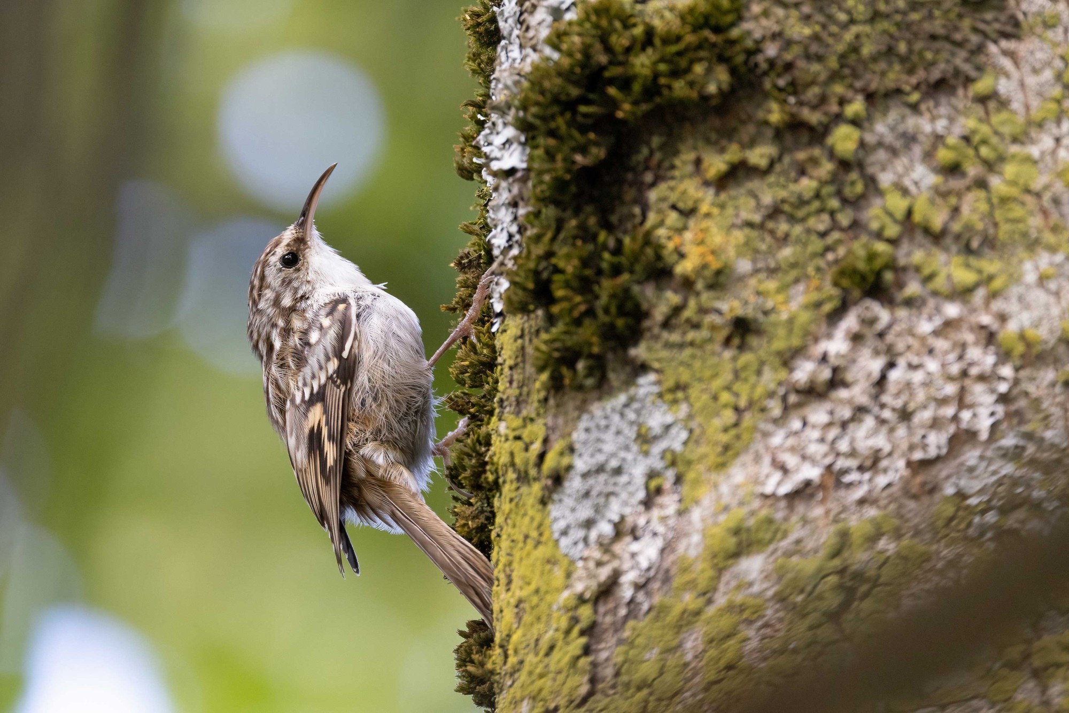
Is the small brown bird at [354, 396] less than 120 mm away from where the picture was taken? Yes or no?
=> no
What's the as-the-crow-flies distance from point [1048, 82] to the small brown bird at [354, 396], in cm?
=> 17.5 cm
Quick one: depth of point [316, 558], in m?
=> 0.315 m
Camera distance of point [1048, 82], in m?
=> 0.143 m
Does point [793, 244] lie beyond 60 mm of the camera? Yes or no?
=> yes
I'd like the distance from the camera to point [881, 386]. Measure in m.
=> 0.141 m
